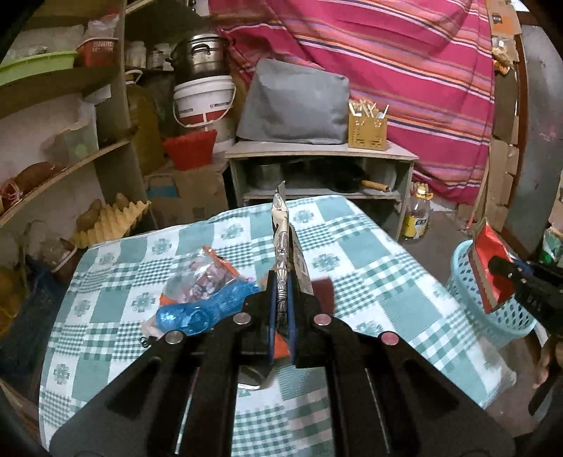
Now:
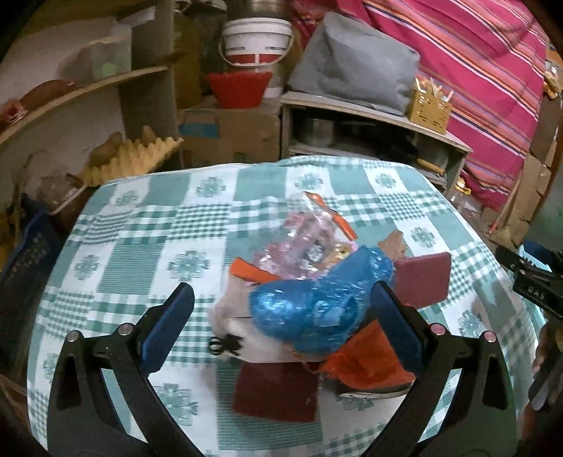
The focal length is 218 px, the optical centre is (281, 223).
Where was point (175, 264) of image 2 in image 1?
[136, 302]
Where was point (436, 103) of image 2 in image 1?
[372, 123]
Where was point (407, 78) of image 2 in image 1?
[339, 106]
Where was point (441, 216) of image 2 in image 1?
[354, 238]
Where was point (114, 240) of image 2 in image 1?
[99, 289]
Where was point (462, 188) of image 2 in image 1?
[423, 195]
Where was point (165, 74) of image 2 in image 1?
[128, 146]
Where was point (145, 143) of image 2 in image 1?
[120, 207]
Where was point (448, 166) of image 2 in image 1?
[398, 179]
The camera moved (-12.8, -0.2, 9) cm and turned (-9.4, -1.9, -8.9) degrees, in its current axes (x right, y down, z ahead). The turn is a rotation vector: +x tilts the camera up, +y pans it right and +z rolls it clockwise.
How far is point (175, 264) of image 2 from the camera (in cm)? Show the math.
Match in image 1: (136, 302)
Lens distortion: too large to triangulate
Estimated depth ≈ 21.9 cm
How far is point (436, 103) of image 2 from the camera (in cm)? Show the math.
Match in image 1: (372, 123)
Lens distortion: too large to triangulate
Estimated depth ≈ 53.9 cm
